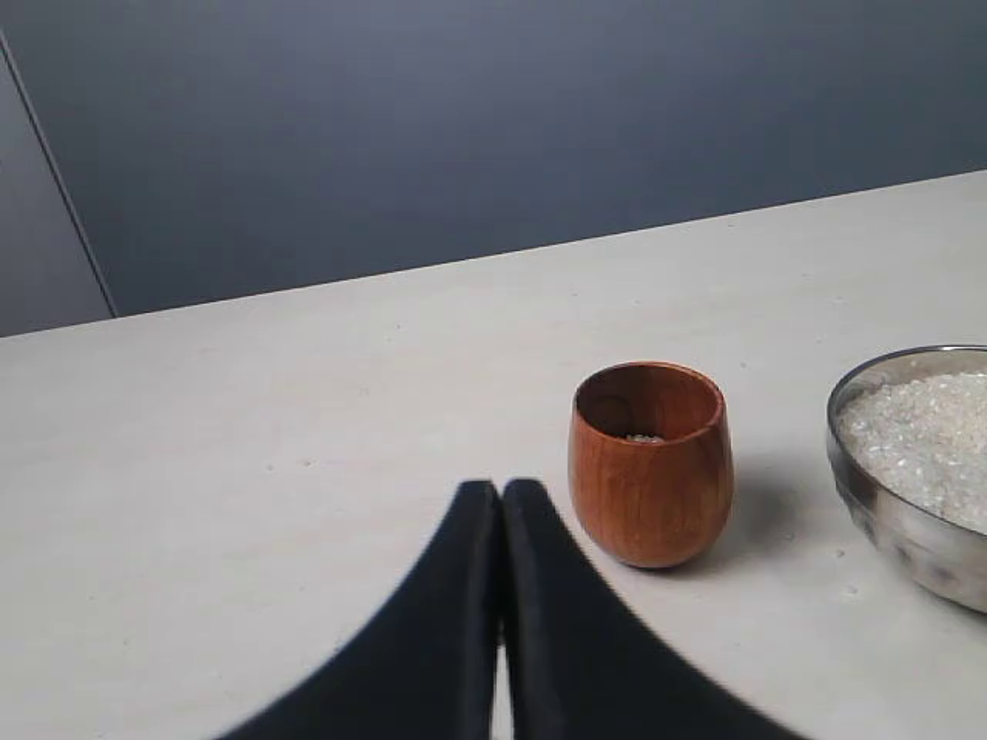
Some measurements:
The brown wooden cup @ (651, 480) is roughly 7.0 centimetres across.
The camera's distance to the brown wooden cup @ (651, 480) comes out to 32.0 centimetres.
